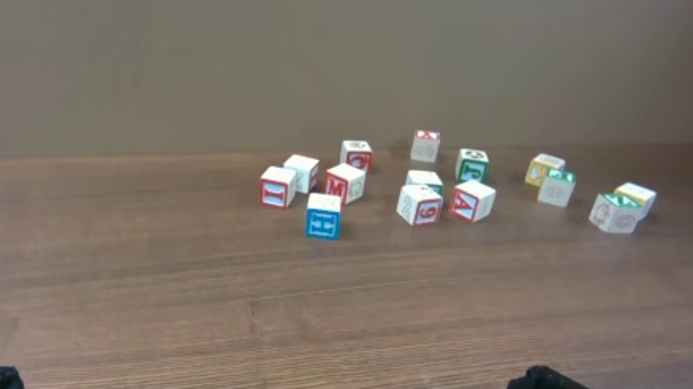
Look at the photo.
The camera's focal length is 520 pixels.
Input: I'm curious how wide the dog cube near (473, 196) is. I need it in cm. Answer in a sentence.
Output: Side to side, the width of the dog cube near (473, 196) is about 4.3 cm.
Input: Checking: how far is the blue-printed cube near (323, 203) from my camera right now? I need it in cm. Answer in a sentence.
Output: The estimated depth of the blue-printed cube near (323, 203) from the camera is 46.8 cm.
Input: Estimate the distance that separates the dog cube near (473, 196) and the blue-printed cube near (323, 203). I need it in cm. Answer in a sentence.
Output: As the crow flies, the dog cube near (473, 196) to the blue-printed cube near (323, 203) is 15.6 cm.
